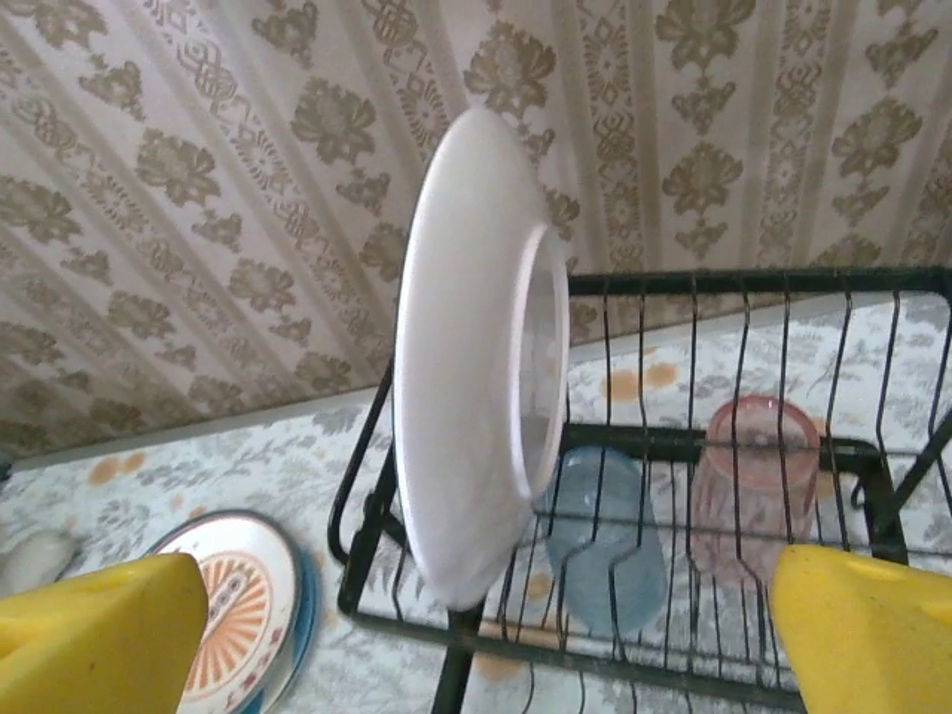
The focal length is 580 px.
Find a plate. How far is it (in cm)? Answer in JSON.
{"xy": [481, 353], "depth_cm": 17.7}
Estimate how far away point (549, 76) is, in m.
0.433
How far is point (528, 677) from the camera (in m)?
0.435
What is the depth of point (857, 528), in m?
0.440
